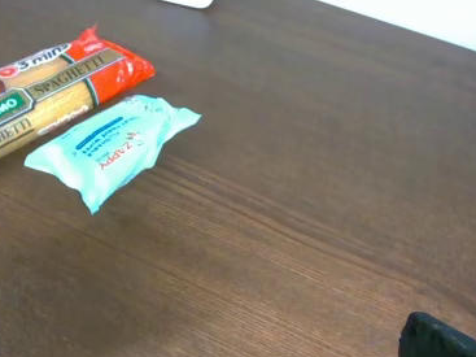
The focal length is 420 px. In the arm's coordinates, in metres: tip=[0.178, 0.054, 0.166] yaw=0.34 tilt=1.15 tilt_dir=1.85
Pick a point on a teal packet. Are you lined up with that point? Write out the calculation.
Teal packet: at (108, 148)
Spot straight below the gripper: below the picture
Offset right in the picture ~ -0.049 m
Offset up in the picture ~ 0.194 m
Picture right, in the arm's axes = (cos(yaw), sin(yaw)) = (cos(0.34), sin(0.34)) = (0.943, 0.333)
Picture up, in the arm's axes = (-sin(yaw), cos(yaw)) = (-0.333, 0.943)
Move = offset right * picture right + offset up * picture up = -0.049 * (0.943, 0.333) + 0.194 * (-0.333, 0.943) = (-0.111, 0.167) m
New position = tip + move = (0.178, 0.054) + (-0.111, 0.167) = (0.067, 0.221) m
Distance to move = sqrt((-0.111)**2 + 0.167**2) = 0.201 m
Lined up (within 0.02 m)? 0.201 >= 0.02, so no
